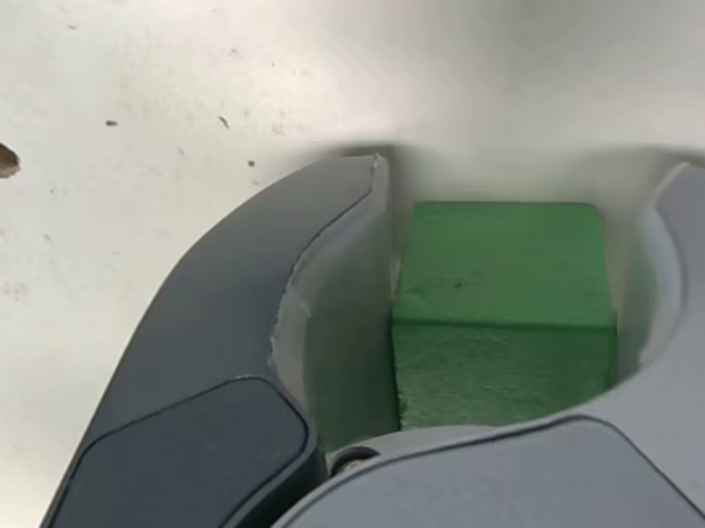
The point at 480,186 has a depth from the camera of 14.7 cm.
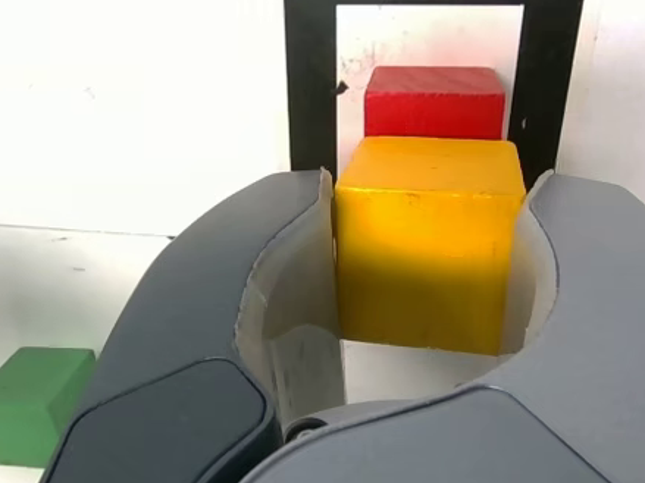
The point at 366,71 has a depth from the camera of 20.0 cm.
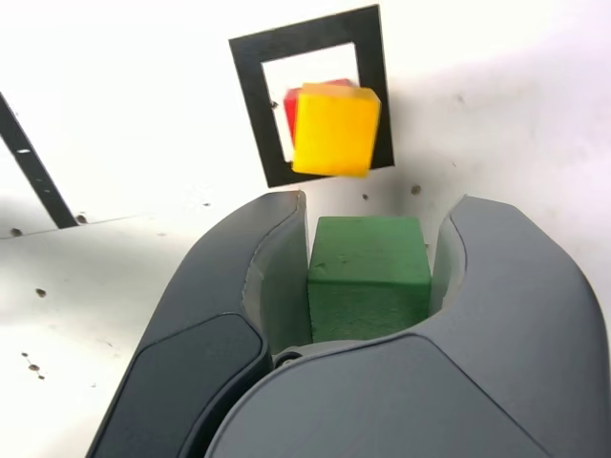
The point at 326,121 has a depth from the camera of 18.6 cm.
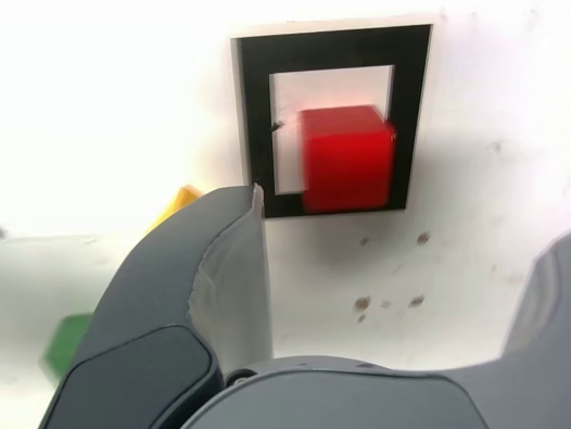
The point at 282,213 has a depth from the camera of 26.5 cm.
